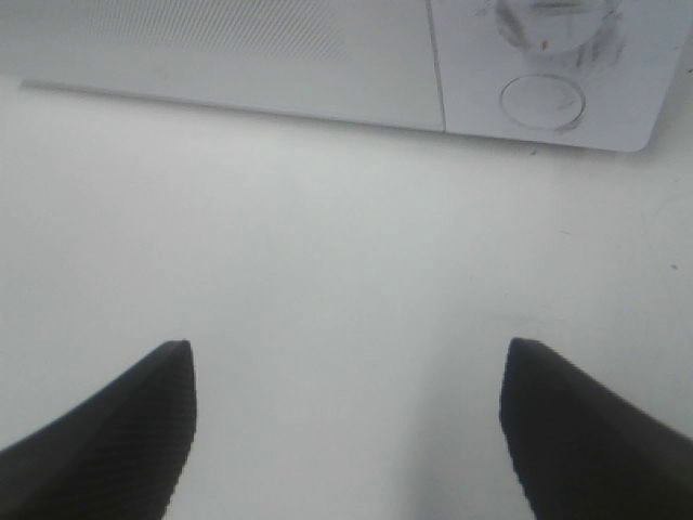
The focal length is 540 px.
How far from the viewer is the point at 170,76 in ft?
1.09

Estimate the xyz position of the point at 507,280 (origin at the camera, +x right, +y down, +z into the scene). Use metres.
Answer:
(0.076, 0.019, 0.255)

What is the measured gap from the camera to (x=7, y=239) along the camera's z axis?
33.2 cm

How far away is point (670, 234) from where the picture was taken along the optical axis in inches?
9.84

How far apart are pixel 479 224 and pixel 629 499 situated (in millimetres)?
205

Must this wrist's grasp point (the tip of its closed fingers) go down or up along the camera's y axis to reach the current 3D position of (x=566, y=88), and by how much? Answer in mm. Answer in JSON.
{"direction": "up", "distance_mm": 96}

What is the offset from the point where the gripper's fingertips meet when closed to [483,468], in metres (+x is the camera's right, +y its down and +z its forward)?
(0.055, 0.061, 0.098)

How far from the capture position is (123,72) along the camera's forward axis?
1.137ft

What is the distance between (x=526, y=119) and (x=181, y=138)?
0.21 metres

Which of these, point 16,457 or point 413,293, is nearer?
point 16,457

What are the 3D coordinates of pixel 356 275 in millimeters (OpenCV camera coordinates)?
(5, 19, 271)

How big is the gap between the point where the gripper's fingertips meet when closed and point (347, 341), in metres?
0.14

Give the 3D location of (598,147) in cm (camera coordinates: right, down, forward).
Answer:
(12.0, -4.3, 26.0)

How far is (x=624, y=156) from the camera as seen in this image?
0.898 ft

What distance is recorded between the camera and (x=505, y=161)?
0.940 feet

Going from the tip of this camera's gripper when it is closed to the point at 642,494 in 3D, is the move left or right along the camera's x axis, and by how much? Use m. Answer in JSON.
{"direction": "right", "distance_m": 0.038}

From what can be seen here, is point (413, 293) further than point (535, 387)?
Yes

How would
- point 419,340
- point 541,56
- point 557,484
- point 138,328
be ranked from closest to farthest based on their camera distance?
point 557,484 → point 541,56 → point 419,340 → point 138,328

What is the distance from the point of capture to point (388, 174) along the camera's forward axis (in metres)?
0.30

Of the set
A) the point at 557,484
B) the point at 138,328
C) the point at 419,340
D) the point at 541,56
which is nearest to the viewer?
the point at 557,484

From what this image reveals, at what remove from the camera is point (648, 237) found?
0.824 feet

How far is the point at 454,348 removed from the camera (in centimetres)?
24.4

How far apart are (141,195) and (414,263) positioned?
17.2 centimetres

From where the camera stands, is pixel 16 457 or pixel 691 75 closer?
pixel 16 457

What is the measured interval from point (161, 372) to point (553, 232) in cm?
21.2

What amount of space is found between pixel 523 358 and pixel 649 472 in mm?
38

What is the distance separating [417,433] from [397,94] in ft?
0.53
